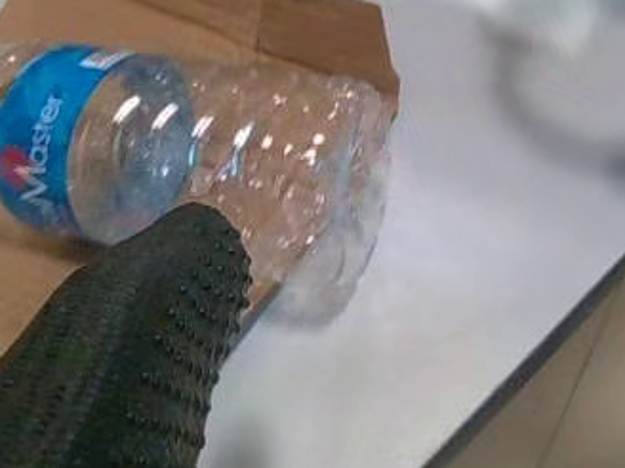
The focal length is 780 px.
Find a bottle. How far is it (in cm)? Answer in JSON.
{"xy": [80, 141], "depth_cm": 18.3}
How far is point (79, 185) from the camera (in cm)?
18.5
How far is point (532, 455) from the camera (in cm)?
82.3
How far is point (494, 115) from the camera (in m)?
0.236
